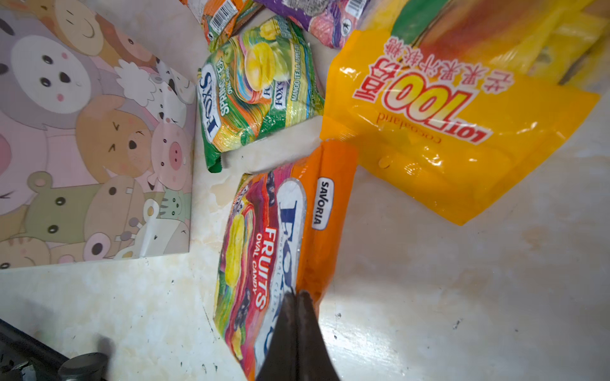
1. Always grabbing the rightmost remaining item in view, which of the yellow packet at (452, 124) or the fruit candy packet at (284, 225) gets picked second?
the fruit candy packet
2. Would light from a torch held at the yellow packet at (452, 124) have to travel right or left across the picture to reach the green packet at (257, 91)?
left
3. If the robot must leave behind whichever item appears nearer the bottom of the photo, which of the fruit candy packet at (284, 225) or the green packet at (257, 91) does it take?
the green packet
